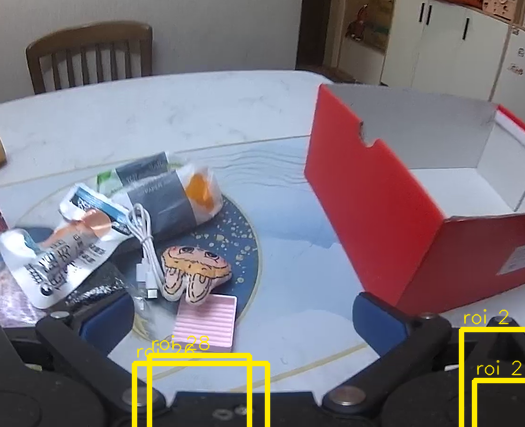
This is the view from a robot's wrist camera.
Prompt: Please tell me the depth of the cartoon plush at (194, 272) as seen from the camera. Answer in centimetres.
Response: 24.1

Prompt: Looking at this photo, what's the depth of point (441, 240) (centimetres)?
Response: 18.6

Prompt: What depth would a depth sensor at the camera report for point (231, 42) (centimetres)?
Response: 123.1

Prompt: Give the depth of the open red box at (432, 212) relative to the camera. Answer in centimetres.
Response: 18.5

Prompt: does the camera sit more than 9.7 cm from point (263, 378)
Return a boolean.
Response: True

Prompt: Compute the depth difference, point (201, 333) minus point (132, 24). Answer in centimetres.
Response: -77.1

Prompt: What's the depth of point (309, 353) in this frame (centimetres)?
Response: 23.0

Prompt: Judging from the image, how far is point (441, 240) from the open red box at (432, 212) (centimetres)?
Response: 1.8

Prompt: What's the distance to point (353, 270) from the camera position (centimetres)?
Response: 29.1

